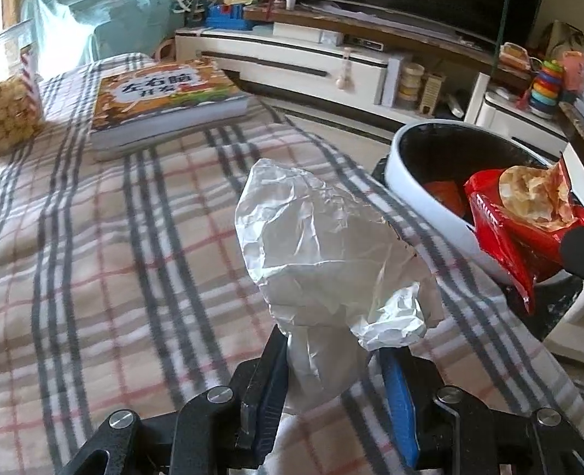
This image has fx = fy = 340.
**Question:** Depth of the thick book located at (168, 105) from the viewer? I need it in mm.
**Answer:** 298 mm.

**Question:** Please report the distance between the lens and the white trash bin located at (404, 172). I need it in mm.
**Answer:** 227 mm.

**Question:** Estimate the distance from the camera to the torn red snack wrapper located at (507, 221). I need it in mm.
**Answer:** 123 mm.

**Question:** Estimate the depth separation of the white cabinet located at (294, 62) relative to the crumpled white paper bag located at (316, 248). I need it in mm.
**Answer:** 1244 mm.

